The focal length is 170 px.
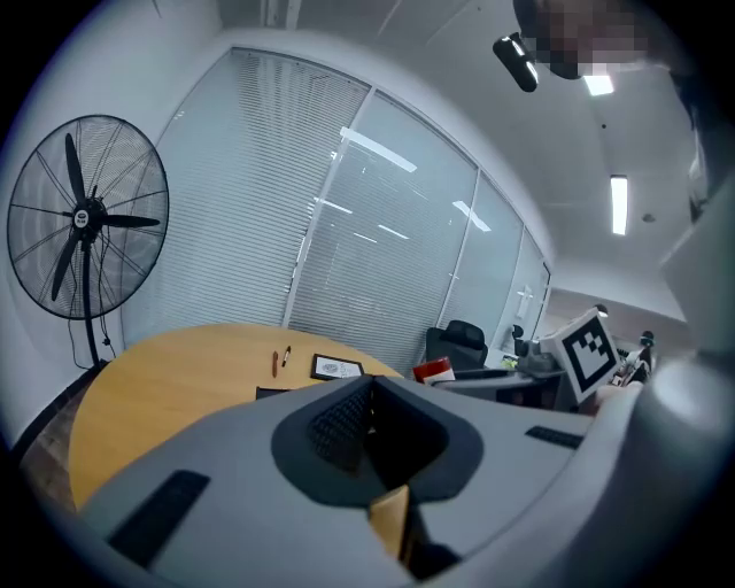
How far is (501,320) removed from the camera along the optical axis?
1.77 meters

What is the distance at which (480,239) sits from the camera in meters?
1.34

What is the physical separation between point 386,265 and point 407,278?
177mm

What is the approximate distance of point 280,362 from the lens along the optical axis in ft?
1.77

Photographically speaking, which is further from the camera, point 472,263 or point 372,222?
point 472,263

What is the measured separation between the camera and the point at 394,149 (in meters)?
0.91

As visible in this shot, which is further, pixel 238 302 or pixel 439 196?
pixel 439 196

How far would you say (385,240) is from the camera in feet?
3.33

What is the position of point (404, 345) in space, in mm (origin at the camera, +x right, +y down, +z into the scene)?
(262, 389, 1242)

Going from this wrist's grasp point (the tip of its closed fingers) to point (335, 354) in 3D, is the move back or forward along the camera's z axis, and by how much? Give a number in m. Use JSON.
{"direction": "forward", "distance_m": 0.626}

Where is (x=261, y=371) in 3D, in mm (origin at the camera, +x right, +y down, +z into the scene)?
(-332, 242, 456)

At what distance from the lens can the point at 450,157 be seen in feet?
3.51

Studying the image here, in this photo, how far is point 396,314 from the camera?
115.4 centimetres

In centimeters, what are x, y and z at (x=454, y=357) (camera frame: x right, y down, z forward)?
(61.5, 47.3, 114.5)

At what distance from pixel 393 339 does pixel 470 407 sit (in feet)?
3.84

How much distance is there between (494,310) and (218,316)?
91.85 inches

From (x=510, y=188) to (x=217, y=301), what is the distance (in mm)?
2712

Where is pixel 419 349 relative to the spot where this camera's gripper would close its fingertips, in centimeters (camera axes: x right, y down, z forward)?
(39.2, 40.0, 120.4)

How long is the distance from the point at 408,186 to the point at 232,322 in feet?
4.28

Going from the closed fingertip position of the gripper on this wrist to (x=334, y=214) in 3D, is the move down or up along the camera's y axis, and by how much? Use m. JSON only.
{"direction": "up", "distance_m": 0.477}

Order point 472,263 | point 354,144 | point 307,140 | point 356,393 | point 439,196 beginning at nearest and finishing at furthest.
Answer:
point 356,393
point 307,140
point 354,144
point 439,196
point 472,263

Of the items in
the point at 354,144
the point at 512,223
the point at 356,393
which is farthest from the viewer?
the point at 512,223

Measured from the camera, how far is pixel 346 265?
3.150 ft

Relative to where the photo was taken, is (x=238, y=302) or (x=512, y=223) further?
(x=512, y=223)

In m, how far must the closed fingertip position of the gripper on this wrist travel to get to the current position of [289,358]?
0.59

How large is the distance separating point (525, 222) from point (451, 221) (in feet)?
4.66

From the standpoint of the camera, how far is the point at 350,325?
1045 millimetres
